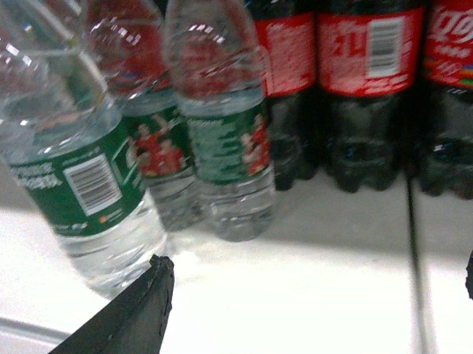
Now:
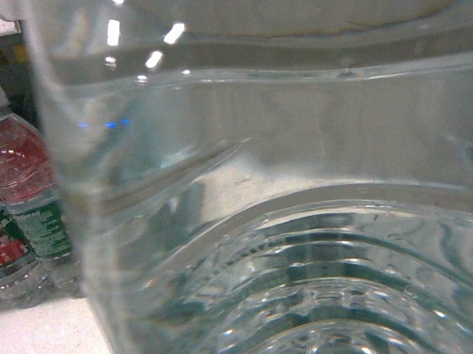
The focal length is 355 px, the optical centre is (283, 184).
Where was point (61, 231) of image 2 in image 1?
[238, 154]
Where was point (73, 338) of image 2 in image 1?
[222, 296]
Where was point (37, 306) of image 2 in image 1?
[179, 235]
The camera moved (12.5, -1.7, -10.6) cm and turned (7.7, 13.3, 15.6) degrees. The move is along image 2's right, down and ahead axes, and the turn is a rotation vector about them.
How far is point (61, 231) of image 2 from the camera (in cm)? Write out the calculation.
Same point in image 1: (238, 154)
Lens distortion: small
With the camera's turn undone = (238, 154) rotated by (-7.7, -13.3, -15.6) degrees = (151, 227)
Shift in x = 151 - 61 = 90 px
Pixels from centre = 151 - 283 = -132 px
Depth = (focal length * move right - pixels from centre * move ahead) / shift = (355 * 12.5 - (-132) * (-10.6)) / 90 = (4437.5 - 1399.2) / 90 = 3038.3 / 90 = 33.8 cm
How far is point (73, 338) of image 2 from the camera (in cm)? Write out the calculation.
Same point in image 1: (222, 296)
Lens distortion: small
With the camera's turn undone = (222, 296) rotated by (-7.7, -13.3, -15.6) degrees = (171, 386)
Shift in x = 171 - 73 = 98 px
Pixels from centre = 171 - 283 = -112 px
Depth = (focal length * move right - pixels from centre * move ahead) / shift = (355 * 12.5 - (-112) * (-10.6)) / 98 = (4437.5 - 1187.2) / 98 = 3250.3 / 98 = 33.2 cm
